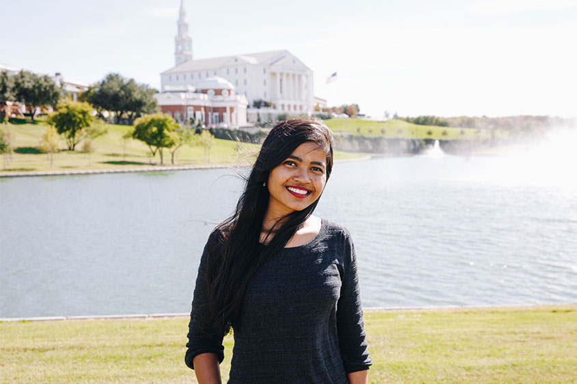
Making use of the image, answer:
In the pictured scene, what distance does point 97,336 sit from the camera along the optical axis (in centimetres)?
710

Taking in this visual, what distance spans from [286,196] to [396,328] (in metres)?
5.63

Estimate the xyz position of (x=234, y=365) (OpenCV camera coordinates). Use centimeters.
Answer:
(-22, 72, 221)

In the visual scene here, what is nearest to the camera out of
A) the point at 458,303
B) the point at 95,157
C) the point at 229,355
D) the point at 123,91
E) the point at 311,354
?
the point at 311,354

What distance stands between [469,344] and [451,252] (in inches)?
430

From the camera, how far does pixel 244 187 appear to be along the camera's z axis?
8.28 ft

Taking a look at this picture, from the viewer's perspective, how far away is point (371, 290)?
507 inches

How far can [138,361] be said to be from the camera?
5.94 metres

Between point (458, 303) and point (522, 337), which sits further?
point (458, 303)

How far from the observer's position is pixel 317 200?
2.44m

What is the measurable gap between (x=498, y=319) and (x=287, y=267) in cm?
730

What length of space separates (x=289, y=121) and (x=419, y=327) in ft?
19.3

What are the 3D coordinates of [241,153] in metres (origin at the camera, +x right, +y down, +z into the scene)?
(-0.24, -0.19, 2.68)

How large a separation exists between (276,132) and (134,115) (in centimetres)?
7701

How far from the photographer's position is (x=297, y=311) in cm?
210

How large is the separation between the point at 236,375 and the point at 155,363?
159 inches

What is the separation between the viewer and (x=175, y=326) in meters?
7.66

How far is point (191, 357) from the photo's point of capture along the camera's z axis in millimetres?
2240

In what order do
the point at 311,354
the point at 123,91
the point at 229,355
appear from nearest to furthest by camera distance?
the point at 311,354 < the point at 229,355 < the point at 123,91

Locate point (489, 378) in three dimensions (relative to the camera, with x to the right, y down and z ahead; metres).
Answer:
(1.97, 1.82, 5.24)

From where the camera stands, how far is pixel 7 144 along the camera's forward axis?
136ft

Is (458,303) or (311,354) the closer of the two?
(311,354)

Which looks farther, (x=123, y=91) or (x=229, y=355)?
(x=123, y=91)
